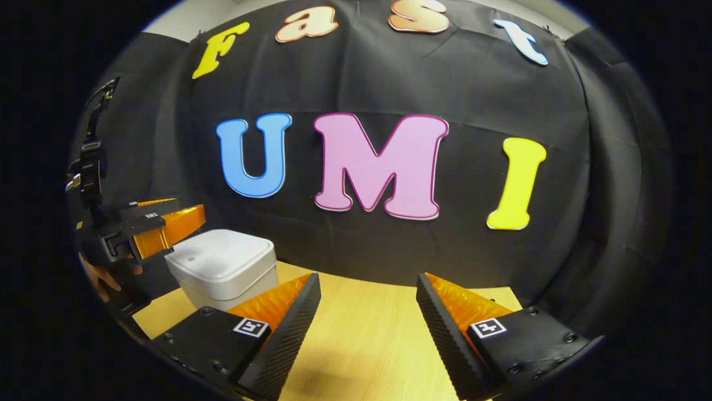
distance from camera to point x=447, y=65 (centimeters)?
42.6 cm.
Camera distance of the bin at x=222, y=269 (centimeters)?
27.7 cm.
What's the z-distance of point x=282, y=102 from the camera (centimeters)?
53.7 cm.
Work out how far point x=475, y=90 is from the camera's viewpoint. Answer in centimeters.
42.4 cm.
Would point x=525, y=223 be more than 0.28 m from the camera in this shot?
Yes.
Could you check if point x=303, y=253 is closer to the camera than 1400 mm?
Yes.
